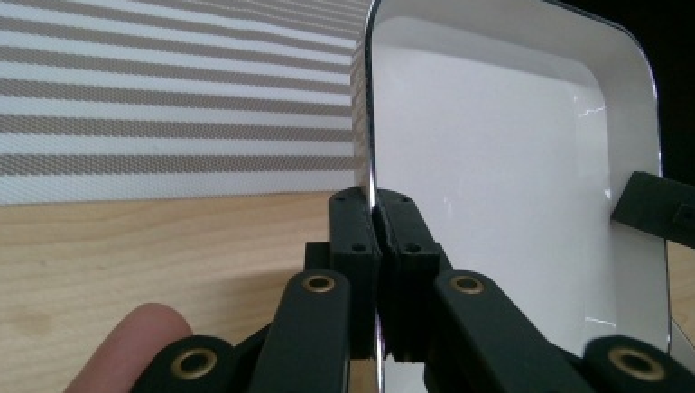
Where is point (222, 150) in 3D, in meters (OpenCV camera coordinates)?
(-0.069, -0.025, 0.213)

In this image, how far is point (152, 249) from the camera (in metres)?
0.169

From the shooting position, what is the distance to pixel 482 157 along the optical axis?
163mm

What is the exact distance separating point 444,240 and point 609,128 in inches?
4.41

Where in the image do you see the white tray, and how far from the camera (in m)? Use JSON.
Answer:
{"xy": [513, 164], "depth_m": 0.167}

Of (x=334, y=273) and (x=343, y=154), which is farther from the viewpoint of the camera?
(x=343, y=154)

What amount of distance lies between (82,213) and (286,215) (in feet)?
0.306

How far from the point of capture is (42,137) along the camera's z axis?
0.173m

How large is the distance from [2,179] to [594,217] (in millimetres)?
255

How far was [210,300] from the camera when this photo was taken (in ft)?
0.552

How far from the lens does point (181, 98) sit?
220 mm

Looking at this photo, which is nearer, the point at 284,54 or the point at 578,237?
the point at 578,237

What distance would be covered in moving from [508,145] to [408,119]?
0.050m

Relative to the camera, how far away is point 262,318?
0.174m

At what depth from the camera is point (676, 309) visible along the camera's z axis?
32.9 cm

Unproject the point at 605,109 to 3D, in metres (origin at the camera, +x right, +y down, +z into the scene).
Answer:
(0.124, -0.042, 0.192)

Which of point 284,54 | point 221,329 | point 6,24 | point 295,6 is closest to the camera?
point 221,329

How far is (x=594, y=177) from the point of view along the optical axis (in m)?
0.182
